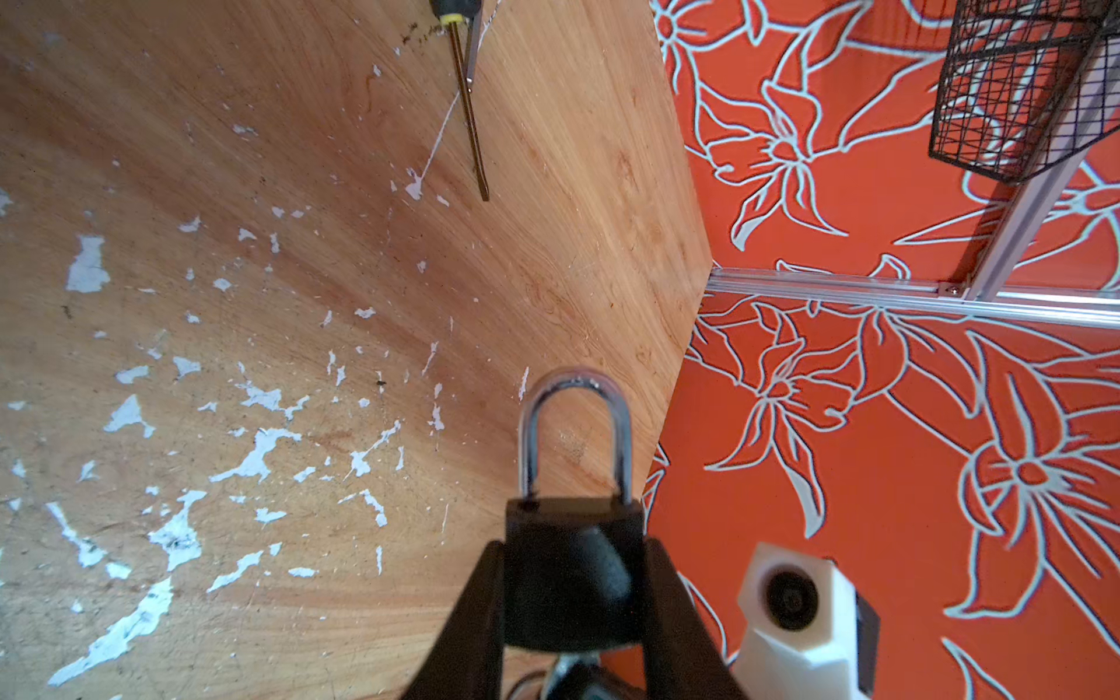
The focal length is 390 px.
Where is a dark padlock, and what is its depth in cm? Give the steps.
Location: (573, 541)
Opposite edges: (506, 510), (642, 510)
Size in pixels = 642 - 506 = 136 px
True size ~ 3.1 cm
Distance = focal length * true size / size in pixels = 390 * 3.1 / 136 = 8.9 cm
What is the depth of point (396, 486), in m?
0.260
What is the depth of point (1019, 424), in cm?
52.8
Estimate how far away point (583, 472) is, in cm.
46.3
